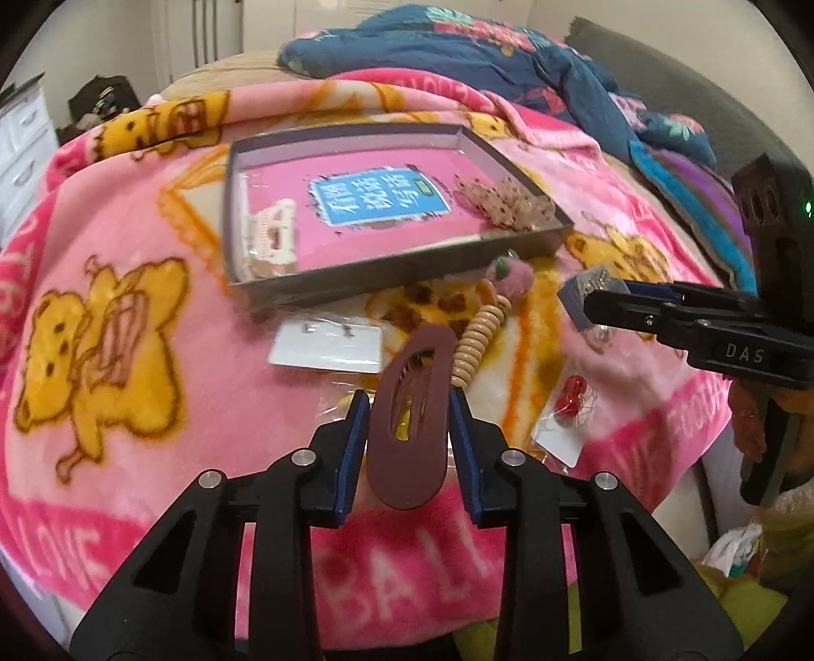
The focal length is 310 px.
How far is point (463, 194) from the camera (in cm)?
31.3
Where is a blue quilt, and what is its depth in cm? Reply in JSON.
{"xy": [509, 76], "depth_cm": 48.9}
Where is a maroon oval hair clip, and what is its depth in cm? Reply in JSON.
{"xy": [407, 483], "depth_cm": 10.3}
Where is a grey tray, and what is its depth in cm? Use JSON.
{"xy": [407, 269], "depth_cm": 21.7}
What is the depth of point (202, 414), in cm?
15.1
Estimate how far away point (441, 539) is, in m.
0.140
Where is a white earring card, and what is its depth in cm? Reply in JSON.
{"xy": [325, 343], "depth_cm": 18.0}
